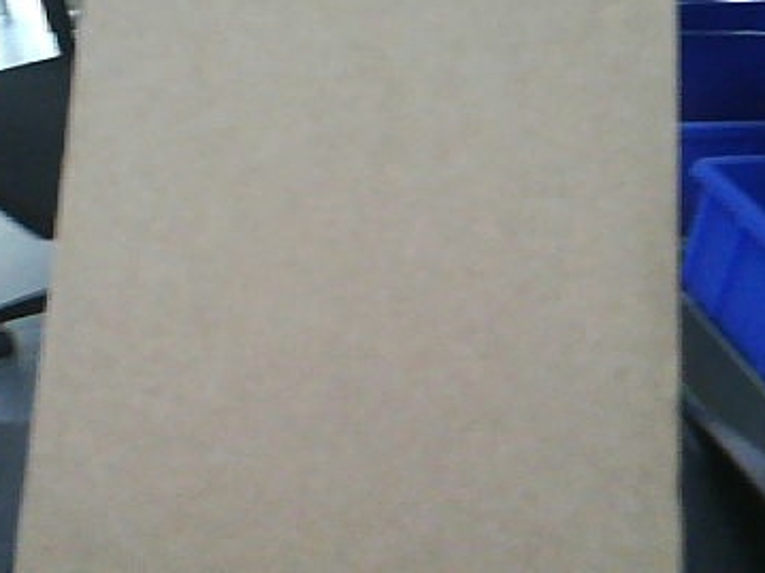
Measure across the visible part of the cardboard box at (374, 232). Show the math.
Physical size ≈ 4.6 cm
Opposite edges: (58, 232), (678, 232)
Size in pixels = 678 − 58 = 620 px
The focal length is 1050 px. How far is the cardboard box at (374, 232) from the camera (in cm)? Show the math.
Distance = focal length × physical size ÷ size in pixels = 1050 × 4.6 ÷ 620 = 7.8 cm
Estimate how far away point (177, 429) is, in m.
0.077
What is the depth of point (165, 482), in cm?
7.6
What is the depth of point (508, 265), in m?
0.078
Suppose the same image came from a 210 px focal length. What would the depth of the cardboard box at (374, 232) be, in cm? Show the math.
Distance = focal length × physical size ÷ size in pixels = 210 × 4.6 ÷ 620 = 1.6 cm
